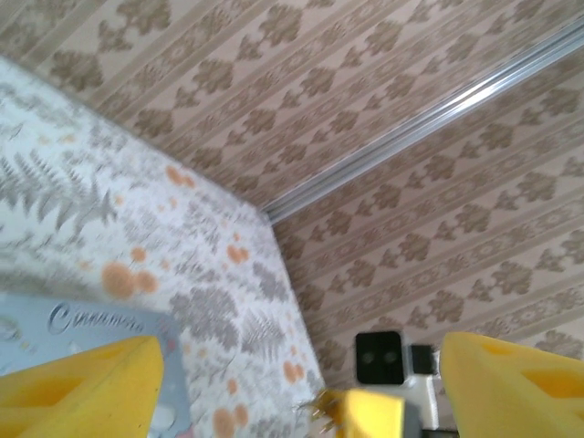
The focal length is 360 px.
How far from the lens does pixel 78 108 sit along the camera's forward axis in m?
0.495

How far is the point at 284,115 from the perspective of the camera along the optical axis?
2.335 feet

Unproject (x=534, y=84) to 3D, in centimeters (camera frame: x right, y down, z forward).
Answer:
(52.7, -29.8, 77.5)

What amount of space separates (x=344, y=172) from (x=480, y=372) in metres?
0.853

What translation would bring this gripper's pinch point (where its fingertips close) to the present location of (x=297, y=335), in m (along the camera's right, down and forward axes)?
(0.002, 0.208, 0.649)

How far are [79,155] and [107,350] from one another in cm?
45.2

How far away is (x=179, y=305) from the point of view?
1.571ft

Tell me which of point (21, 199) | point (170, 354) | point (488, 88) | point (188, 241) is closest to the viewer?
point (170, 354)

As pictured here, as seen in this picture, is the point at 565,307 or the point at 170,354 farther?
the point at 565,307

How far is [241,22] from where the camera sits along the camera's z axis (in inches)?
20.63

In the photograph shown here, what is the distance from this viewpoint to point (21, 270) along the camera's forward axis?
320 mm

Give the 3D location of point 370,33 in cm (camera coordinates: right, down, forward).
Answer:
(13.1, -32.3, 61.2)

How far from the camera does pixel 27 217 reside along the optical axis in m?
0.351

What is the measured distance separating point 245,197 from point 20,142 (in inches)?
21.72

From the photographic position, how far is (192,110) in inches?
24.67

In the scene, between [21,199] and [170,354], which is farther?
[21,199]

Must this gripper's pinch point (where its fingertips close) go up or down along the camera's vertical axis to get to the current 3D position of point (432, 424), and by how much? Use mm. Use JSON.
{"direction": "down", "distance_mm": 102}

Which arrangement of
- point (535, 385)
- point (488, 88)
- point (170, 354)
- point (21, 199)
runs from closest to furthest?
point (535, 385) → point (170, 354) → point (21, 199) → point (488, 88)

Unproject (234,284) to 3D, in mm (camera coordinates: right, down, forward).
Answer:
(-108, 114, 628)

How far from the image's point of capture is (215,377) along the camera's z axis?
18.59 inches

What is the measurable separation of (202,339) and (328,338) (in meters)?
0.404

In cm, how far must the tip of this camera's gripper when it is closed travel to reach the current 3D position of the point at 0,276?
33.0

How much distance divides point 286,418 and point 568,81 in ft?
2.849

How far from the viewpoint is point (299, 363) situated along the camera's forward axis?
2.273ft

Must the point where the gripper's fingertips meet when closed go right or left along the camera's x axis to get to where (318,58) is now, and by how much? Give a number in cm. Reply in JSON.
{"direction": "right", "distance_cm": 3.8}

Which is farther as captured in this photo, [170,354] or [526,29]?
[526,29]

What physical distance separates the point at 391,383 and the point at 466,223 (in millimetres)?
587
